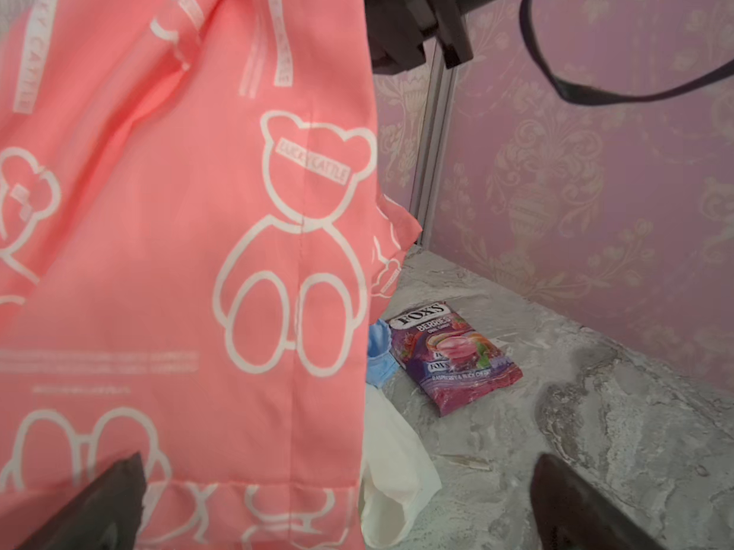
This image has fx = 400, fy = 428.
Along the viewing direction, how far away is the surface at (339, 520)? A rough figure will do.
Roughly 11 centimetres.
Along the viewing direction, how far away is the surface at (190, 280)? A rough figure will do.
Roughly 10 centimetres.
Along the viewing direction, how far away is the surface at (552, 469)? A rough figure will do.
Roughly 9 centimetres.
Along the viewing direction, how far away is the surface at (620, 329)? A rough figure will do.
Roughly 67 centimetres.
Along the viewing direction, how far away is the surface at (101, 326)? A rough figure will do.
Roughly 10 centimetres.
Along the viewing direction, how far away is the surface at (661, 215)? A rough figure will do.
Roughly 58 centimetres.
